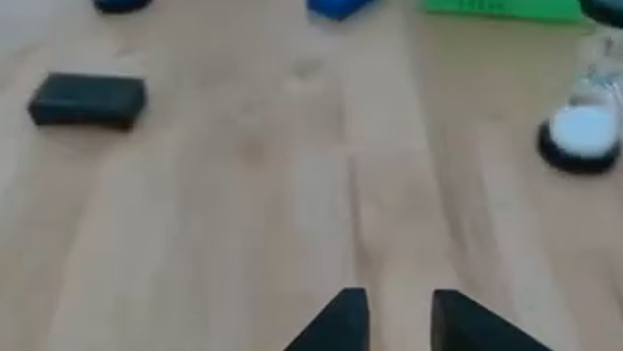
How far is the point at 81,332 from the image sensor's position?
0.28 m

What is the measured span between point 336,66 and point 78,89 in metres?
0.16

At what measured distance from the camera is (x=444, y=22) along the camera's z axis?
448mm

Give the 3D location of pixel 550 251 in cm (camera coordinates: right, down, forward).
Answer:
(11.6, 3.7, 29.5)

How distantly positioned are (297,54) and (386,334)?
22.3 cm

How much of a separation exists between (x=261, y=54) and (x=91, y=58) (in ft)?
0.38

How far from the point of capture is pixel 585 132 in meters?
0.33

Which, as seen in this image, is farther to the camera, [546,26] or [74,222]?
[546,26]

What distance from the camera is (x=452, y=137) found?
1.176 ft

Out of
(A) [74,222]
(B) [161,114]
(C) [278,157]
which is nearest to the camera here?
(A) [74,222]

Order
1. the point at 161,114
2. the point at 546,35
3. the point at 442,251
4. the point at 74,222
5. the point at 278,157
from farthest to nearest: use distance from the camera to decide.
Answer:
the point at 546,35 > the point at 161,114 > the point at 278,157 > the point at 74,222 > the point at 442,251

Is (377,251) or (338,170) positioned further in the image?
(338,170)

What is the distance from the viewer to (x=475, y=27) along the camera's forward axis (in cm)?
44.2

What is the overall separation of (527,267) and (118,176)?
0.22m

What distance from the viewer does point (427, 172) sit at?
33.8cm

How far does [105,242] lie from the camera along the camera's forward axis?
0.31 m

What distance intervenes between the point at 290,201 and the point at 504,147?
0.13 metres

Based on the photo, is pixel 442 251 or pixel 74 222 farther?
pixel 74 222

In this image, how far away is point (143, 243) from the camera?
31.0 centimetres

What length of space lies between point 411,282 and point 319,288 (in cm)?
4.3

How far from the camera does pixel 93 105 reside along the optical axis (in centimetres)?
37.2

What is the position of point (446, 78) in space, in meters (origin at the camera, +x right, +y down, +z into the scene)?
(0.087, -0.062, 0.400)

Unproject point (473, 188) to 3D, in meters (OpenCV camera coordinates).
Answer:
(0.086, 0.007, 0.328)
